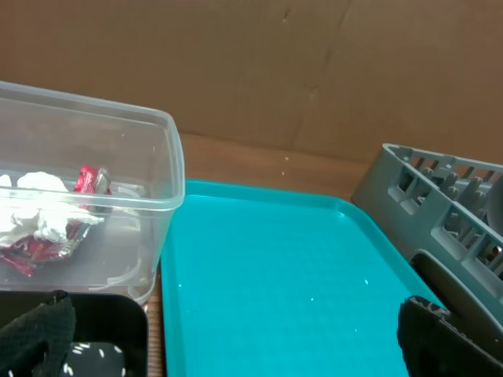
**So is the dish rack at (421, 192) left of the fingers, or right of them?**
Right

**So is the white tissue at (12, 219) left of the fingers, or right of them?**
Left

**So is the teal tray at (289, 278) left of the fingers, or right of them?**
Right

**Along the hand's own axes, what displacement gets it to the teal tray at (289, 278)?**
Right: 0.056 m; down: 0.171 m; forward: 0.212 m

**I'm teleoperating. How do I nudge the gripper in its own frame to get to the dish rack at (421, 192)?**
Right: 0.246 m; down: 0.130 m; forward: 0.334 m

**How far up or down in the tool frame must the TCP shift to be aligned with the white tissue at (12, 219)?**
Down: 0.042 m

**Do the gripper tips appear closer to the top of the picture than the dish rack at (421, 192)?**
No

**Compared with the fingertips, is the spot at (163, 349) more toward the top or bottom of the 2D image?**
Bottom

